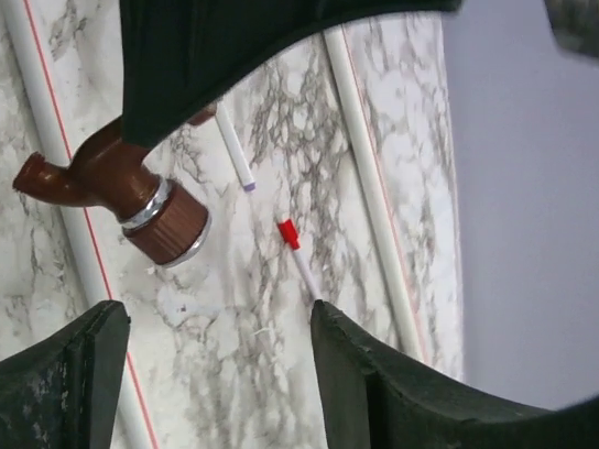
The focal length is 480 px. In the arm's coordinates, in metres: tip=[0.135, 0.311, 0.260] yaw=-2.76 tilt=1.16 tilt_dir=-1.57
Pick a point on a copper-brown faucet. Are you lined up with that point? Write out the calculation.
Copper-brown faucet: pixel (107, 179)
Going straight down, the gripper lands at: (7, 317)
Offset right in the picture ≈ -0.009 m, ignoring height (the point only appears right of the landing spot because of the viewpoint)
Offset up in the picture ≈ 0.056 m
Picture right, in the arm's axes = (cos(yaw), sin(yaw)) = (cos(-2.76), sin(-2.76)) = (-0.928, -0.372)
Picture up, in the arm's axes = (-sin(yaw), cos(yaw)) = (0.372, -0.928)
Move = offset right × picture right + offset up × picture up = -0.009 × (-0.928, -0.372) + 0.056 × (0.372, -0.928) = (0.029, -0.049) m
Target = tip + move = (0.135, 0.311) + (0.029, -0.049) = (0.164, 0.262) m
Distance to move = √(0.029² + (-0.049)²) = 0.057 m
Lined up (within 0.02 m)? 0.057 ≥ 0.02, so no
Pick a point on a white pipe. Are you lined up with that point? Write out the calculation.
White pipe: pixel (29, 40)
Going straight down, the gripper lands at: (7, 317)
Offset right in the picture ≈ -0.003 m
Offset up in the picture ≈ 0.201 m
Picture right, in the arm's axes = (cos(yaw), sin(yaw)) = (cos(-2.76), sin(-2.76)) = (-0.928, -0.372)
Picture up, in the arm's axes = (-sin(yaw), cos(yaw)) = (0.372, -0.928)
Move = offset right × picture right + offset up × picture up = -0.003 × (-0.928, -0.372) + 0.201 × (0.372, -0.928) = (0.078, -0.185) m
Target = tip + move = (0.135, 0.311) + (0.078, -0.185) = (0.213, 0.126) m
Distance to move = √(0.078² + (-0.185)²) = 0.201 m
Lined up (within 0.02 m)? 0.201 ≥ 0.02, so no
